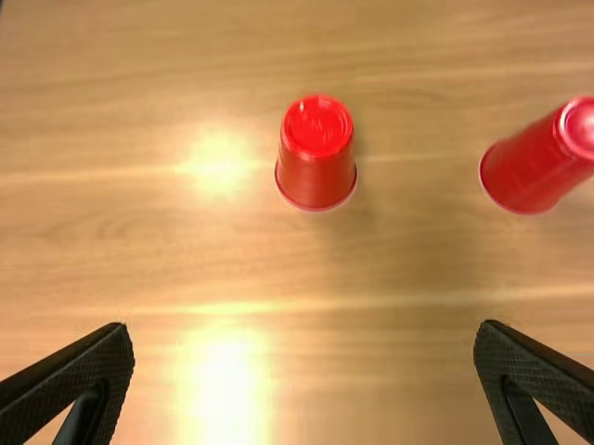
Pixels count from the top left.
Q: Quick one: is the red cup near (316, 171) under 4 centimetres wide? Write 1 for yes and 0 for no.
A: 0
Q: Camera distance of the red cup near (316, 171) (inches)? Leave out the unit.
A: 13.0
